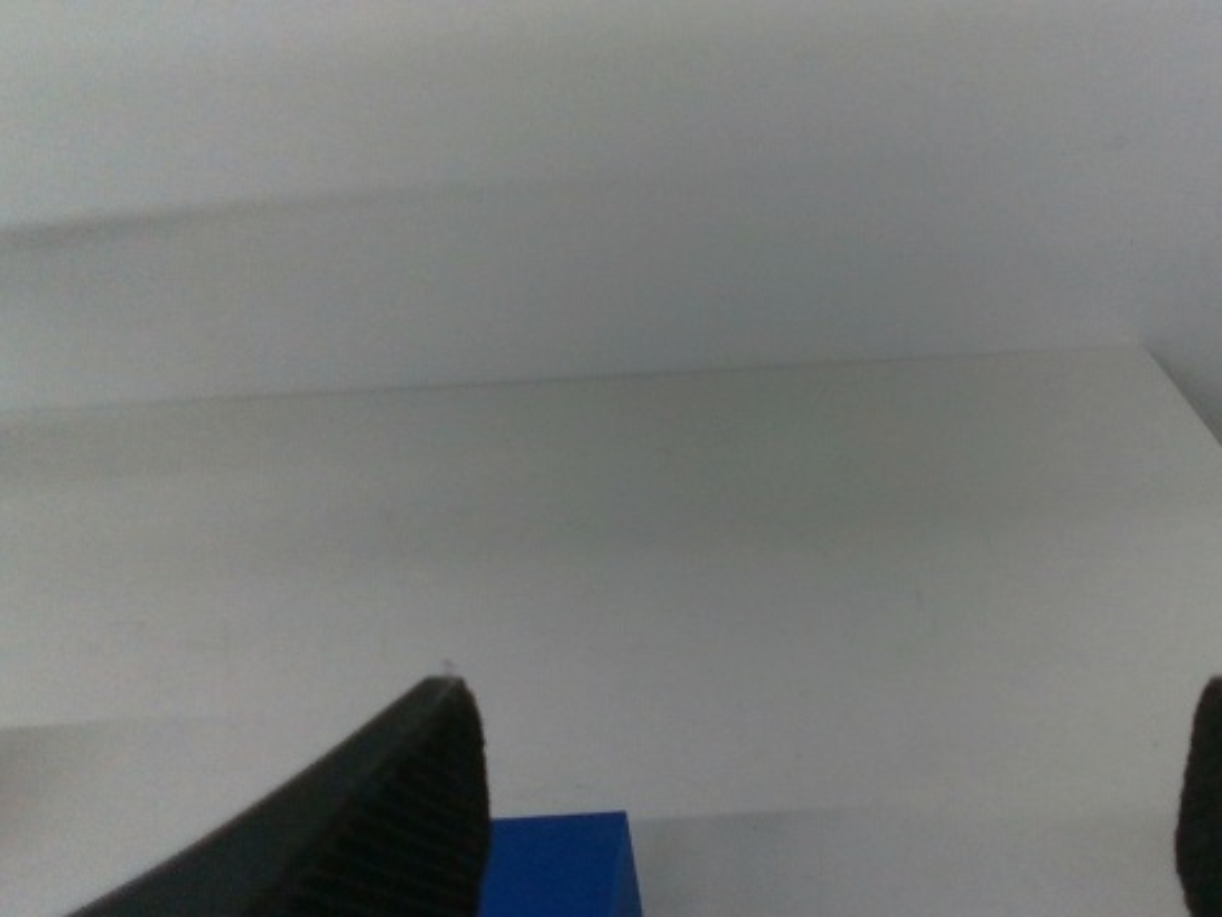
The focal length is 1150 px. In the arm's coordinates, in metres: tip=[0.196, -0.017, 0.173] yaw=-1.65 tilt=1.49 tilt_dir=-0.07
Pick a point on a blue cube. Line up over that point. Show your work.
Blue cube: at (563, 862)
Where the gripper would land: below the picture
Error right in the picture ≈ -0.064 m
Error up in the picture ≈ 0.114 m
Picture right, in the arm's axes = (cos(yaw), sin(yaw)) = (cos(-1.65), sin(-1.65)) = (-0.079, -0.997)
Picture up, in the arm's axes = (-sin(yaw), cos(yaw)) = (0.997, -0.079)
Move = error right * picture right + error up * picture up = -0.064 * (-0.079, -0.997) + 0.114 * (0.997, -0.079) = (0.119, 0.055) m
Goal = tip + move = (0.196, -0.017) + (0.119, 0.055) = (0.315, 0.038) m
Length of the move = sqrt(0.119^2 + 0.055^2) = 0.131 m
Lined up to begin with (within 0.02 m)? 0.131 >= 0.02, so no
